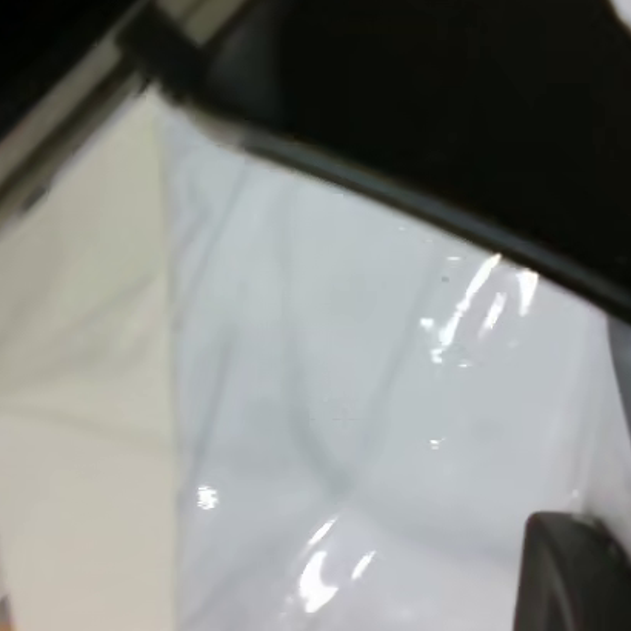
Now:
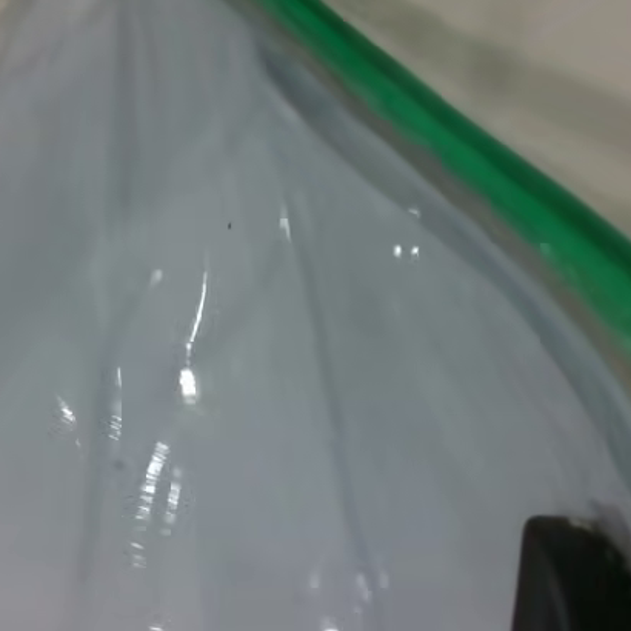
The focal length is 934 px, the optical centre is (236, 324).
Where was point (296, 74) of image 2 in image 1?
out of view
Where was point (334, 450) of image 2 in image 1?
out of view
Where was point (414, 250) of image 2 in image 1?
out of view
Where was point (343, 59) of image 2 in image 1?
out of view
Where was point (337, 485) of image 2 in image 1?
out of view
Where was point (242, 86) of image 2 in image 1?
out of view
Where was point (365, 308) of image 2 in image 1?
out of view
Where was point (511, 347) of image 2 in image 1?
out of view
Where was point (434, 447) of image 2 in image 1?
out of view
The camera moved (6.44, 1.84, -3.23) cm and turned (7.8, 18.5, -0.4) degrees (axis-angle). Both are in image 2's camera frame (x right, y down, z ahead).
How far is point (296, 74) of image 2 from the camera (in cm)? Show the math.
Same point in image 1: out of view, so can't triangulate
Depth ≈ 24.7 cm
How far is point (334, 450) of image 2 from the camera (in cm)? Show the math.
Same point in image 1: out of view, so can't triangulate
Depth ≈ 20.8 cm
